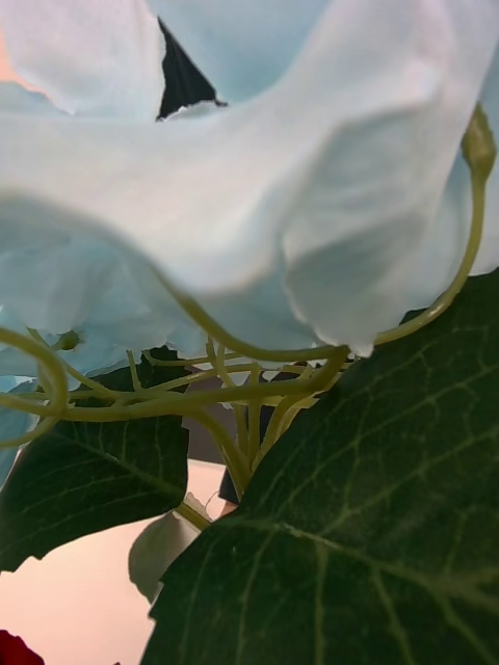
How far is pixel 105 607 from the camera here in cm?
46.7

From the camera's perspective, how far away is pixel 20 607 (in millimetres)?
504

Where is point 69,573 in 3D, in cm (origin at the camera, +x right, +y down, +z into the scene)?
(-22.5, 30.8, 52.0)

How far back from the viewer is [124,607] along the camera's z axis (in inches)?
18.08

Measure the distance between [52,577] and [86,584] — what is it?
0.197 ft

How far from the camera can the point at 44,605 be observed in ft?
1.627

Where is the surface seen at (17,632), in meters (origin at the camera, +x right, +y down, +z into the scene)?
(-0.269, 0.354, 0.480)

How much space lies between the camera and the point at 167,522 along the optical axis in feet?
1.693

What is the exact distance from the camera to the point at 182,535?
498mm

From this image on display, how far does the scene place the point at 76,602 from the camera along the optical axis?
1.587 ft

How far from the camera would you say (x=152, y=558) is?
1.583 ft
